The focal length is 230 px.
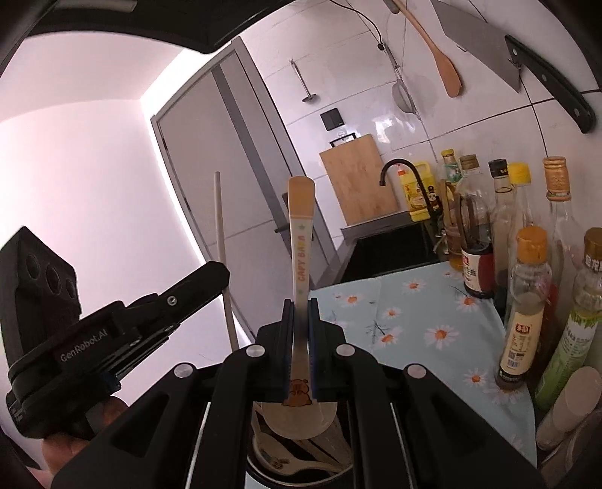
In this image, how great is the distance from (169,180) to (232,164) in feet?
1.885

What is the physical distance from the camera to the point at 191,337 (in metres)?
1.351

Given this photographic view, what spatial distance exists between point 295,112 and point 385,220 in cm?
66.0

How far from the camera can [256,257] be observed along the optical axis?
140.5 cm

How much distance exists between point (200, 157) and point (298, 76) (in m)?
0.769

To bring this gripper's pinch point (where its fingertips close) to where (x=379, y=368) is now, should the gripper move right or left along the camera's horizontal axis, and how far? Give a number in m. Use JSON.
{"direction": "right", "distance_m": 0.027}

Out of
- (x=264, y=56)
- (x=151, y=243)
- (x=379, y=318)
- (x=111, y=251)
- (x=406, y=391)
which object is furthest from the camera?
(x=151, y=243)

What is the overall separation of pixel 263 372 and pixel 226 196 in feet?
4.470

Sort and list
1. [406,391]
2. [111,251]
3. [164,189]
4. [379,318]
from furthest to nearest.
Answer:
[164,189] > [111,251] > [379,318] > [406,391]

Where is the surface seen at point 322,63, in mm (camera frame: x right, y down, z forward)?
(109, -861, 818)

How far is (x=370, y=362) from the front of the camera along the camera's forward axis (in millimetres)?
73

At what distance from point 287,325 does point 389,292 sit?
476 mm

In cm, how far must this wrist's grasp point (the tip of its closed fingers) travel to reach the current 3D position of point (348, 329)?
36.3

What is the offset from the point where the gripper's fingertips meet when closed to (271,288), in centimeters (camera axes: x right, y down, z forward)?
(-17.6, 22.0, 132.6)

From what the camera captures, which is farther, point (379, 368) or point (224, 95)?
point (224, 95)

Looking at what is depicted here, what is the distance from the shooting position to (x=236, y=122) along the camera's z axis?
110.7 cm

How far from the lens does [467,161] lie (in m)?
0.291

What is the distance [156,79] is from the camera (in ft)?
3.721

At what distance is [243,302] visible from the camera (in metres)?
1.596

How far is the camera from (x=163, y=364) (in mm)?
1121

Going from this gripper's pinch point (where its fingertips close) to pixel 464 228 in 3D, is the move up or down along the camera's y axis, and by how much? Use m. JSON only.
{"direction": "up", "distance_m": 0.072}

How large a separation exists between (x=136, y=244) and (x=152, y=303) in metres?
1.442

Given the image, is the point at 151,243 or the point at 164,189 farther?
the point at 164,189

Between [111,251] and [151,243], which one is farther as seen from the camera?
[151,243]

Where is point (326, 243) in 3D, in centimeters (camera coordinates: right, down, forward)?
(14.4, -2.7, 118.8)

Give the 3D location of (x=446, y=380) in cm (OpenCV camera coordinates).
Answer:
(20.4, 18.2, 23.1)

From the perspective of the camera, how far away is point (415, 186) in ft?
2.758
